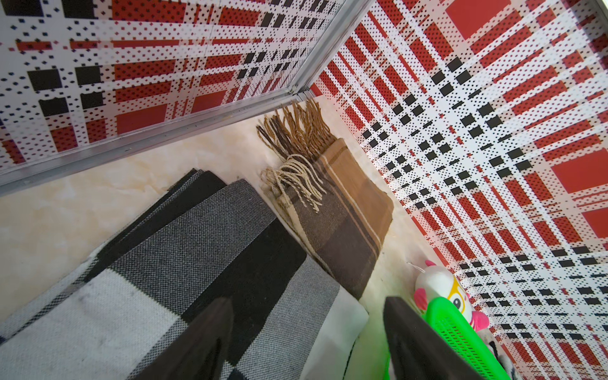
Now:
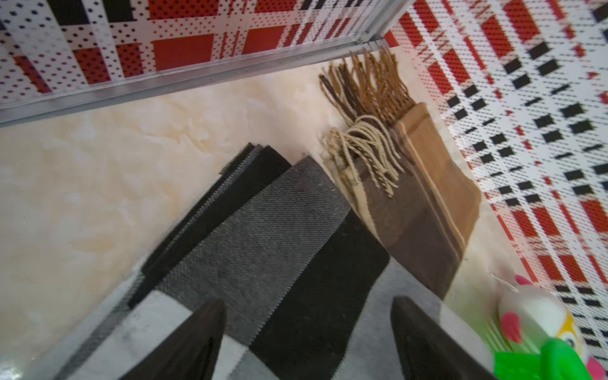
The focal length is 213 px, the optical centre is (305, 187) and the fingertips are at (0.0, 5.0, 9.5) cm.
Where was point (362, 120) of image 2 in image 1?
[291, 158]
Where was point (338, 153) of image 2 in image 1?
[273, 184]
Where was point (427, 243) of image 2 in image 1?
[350, 244]
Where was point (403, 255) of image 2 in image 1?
[329, 255]
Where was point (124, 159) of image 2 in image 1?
[99, 209]
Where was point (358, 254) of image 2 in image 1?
[279, 252]
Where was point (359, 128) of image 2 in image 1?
[288, 164]
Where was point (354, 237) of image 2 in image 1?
[276, 239]
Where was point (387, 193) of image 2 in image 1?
[314, 210]
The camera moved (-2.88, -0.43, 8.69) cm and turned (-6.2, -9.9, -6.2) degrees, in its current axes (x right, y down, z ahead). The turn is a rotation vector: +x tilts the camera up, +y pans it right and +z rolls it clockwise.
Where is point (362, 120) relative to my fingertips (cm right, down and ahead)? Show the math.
Same point in image 1: (291, 158)
Lens distortion: small
Corrected for the turn = (291, 158) rotated by (6.2, 9.9, 6.2) degrees = (333, 134)
Shift in x = 333 − 362 = -29 px
Pixels from centre = 333 − 305 = 28 px
Depth = (focal length × move right − pixels from centre × move ahead) / shift = (213 × (-2.88) − 28 × 8.69) / (-29) = (-613.44 − 243.32) / (-29) = -856.76 / (-29) = 29.5 cm
Right of the camera ≈ 7.9 cm
Down from the camera ≈ -8.7 cm
From the fingertips = (right, down, depth) − fingertips = (7.9, -8.7, 29.5) − (0.0, 5.0, 9.5) = (7.9, -13.7, 20.0) cm
Between the fingers? no
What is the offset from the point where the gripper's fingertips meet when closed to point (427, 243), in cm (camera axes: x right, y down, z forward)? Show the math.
Same point in image 1: (350, 244)
Lens distortion: small
Corrected for the turn = (350, 244) rotated by (6.2, 9.9, 6.2) degrees = (383, 229)
Shift in x = 383 − 427 = -44 px
Pixels from centre = 383 − 305 = 78 px
Depth = (focal length × move right − pixels from centre × move ahead) / shift = (213 × (-2.88) − 78 × 8.69) / (-44) = (-613.44 − 677.82) / (-44) = -1291.26 / (-44) = 29.3 cm
Right of the camera ≈ 16.8 cm
Down from the camera ≈ 7.2 cm
From the fingertips = (right, down, depth) − fingertips = (16.8, 7.2, 29.3) − (0.0, 5.0, 9.5) = (16.8, 2.2, 19.8) cm
Between the fingers? no
